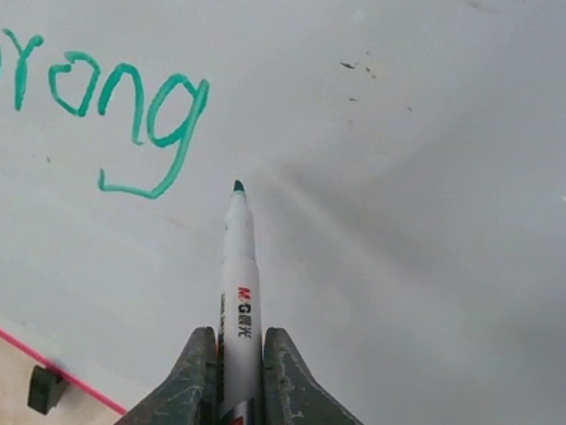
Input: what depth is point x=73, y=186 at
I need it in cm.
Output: Somewhere near 25.5 cm.
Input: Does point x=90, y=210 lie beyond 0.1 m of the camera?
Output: yes
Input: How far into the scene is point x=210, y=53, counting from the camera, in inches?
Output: About 7.5 in from the camera.
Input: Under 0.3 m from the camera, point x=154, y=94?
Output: yes
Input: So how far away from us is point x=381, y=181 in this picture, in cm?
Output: Depth: 18.0 cm.
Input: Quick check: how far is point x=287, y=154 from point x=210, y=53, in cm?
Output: About 3.8 cm apart.
